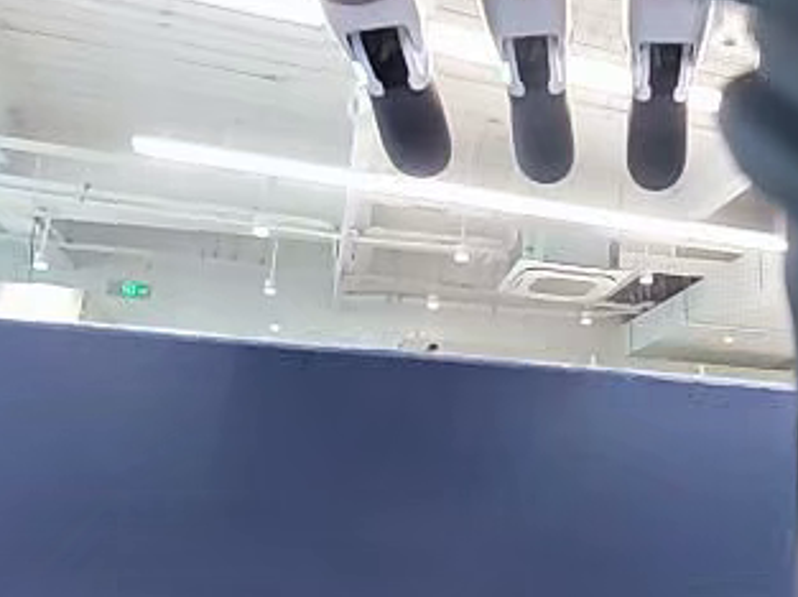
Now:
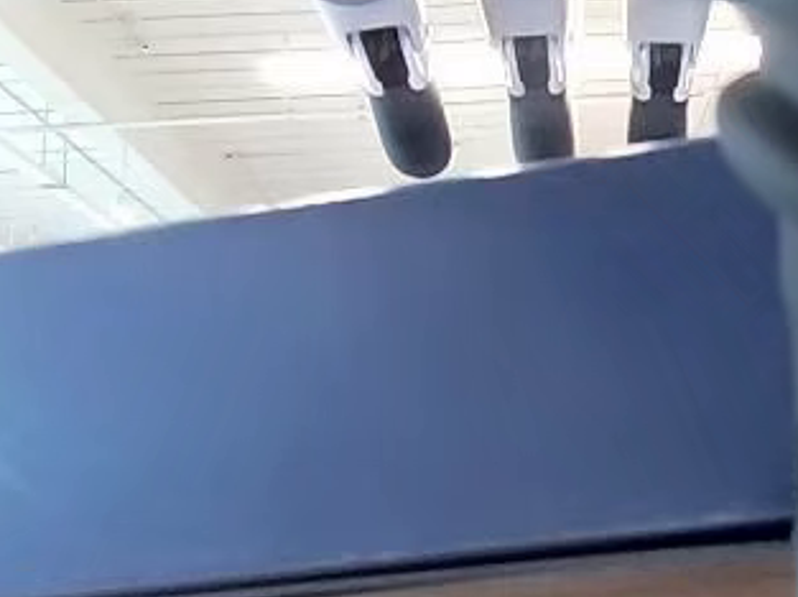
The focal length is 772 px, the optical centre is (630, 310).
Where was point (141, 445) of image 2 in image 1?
out of view
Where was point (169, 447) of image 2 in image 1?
out of view
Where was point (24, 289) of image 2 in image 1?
out of view
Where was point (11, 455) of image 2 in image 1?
out of view
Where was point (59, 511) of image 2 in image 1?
out of view
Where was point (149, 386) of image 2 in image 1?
out of view
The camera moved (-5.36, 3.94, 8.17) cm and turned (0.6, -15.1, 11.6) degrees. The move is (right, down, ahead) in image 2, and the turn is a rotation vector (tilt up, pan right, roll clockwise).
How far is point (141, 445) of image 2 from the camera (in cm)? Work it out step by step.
In image 1: out of view, so can't triangulate
Estimated depth ≈ 9.1 cm
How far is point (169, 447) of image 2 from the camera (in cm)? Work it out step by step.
In image 1: out of view, so can't triangulate
Estimated depth ≈ 9.1 cm
